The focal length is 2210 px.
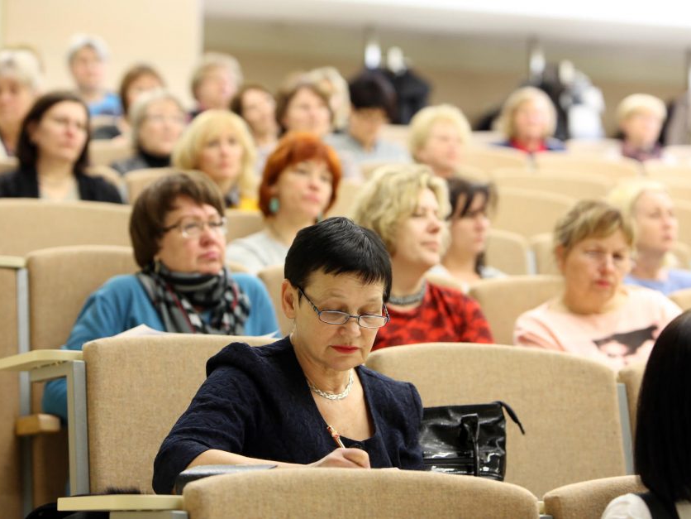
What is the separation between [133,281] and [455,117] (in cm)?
472

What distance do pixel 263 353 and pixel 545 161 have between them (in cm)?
819

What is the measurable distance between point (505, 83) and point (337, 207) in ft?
51.0

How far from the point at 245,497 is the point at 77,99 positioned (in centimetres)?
524

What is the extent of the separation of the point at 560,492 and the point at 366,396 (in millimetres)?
654

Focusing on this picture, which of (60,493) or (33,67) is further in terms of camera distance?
(33,67)

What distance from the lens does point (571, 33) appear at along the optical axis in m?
20.3

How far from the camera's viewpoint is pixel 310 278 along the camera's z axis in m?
3.69

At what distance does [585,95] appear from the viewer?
18.7m

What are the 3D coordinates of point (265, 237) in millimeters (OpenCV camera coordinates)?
(-250, -67, 6937)

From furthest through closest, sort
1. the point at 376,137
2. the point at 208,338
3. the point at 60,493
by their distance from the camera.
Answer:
the point at 376,137, the point at 60,493, the point at 208,338

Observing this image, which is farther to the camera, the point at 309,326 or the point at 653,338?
the point at 653,338

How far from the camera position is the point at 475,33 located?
2043 cm

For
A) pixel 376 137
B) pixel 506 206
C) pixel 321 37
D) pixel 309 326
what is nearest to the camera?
pixel 309 326

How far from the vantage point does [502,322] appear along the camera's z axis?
6.37 m

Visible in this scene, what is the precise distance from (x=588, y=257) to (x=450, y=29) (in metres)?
14.3

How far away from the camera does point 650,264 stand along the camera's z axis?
7.47 m

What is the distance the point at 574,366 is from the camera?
15.3 ft

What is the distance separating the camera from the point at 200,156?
798 cm

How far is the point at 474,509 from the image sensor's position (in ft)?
10.1

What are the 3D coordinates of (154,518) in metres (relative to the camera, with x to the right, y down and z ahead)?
(-0.25, 0.34, 2.93)

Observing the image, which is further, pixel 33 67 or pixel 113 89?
pixel 113 89

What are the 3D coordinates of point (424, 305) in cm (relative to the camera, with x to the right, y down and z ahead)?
(21, 12, 579)
